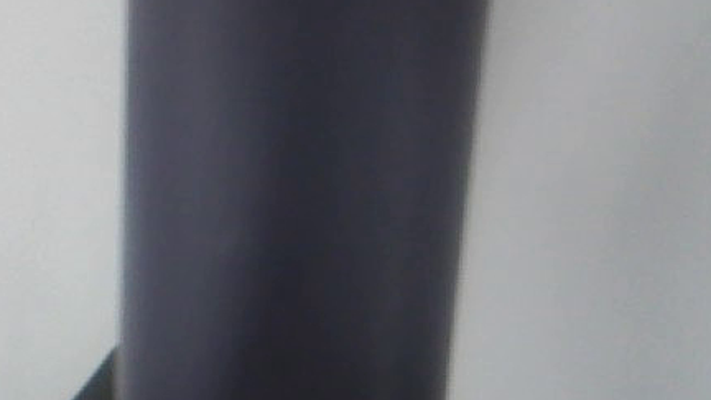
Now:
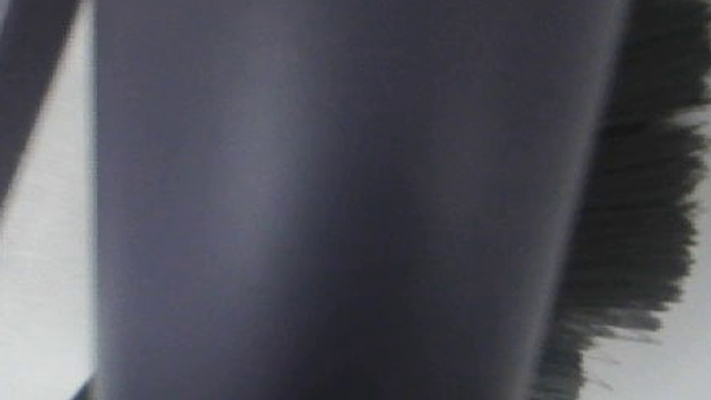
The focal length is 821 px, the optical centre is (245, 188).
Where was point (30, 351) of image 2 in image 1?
out of view
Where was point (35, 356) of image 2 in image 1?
out of view
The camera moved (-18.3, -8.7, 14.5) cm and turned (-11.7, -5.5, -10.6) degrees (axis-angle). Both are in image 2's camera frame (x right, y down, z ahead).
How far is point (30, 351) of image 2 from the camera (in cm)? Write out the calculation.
Match in image 1: out of view, so can't triangulate
Estimated depth ~ 14.3 cm
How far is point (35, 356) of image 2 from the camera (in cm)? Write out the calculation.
Match in image 1: out of view, so can't triangulate
Estimated depth ~ 14.3 cm
